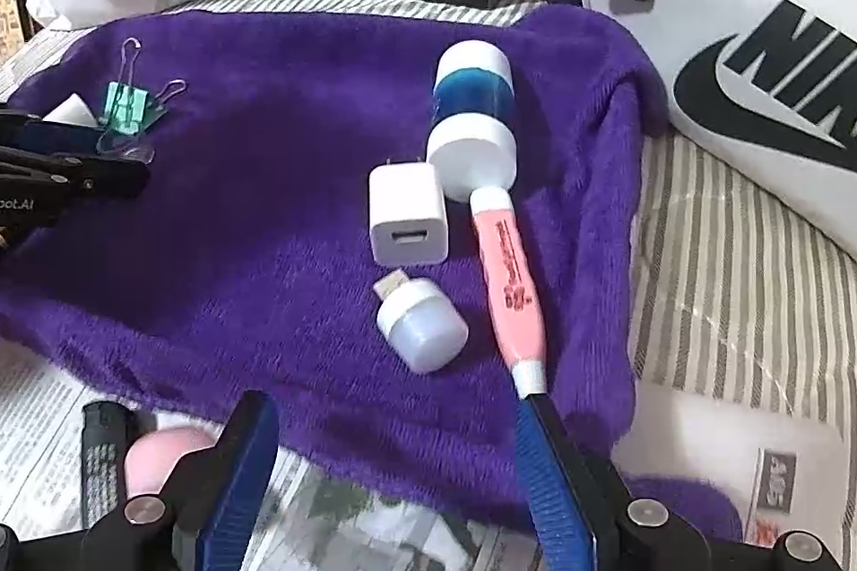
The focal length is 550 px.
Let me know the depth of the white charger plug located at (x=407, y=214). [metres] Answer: It's 0.188 m away.
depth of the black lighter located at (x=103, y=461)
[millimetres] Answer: Maybe 158 mm.
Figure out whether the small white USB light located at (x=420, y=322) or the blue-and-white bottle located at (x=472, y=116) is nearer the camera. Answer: the small white USB light
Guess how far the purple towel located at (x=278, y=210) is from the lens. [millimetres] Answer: I'd say 231 mm.
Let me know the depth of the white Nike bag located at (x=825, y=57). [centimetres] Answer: About 15.5 cm.
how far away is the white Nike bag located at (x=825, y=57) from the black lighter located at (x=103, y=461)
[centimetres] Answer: About 30.2 cm.
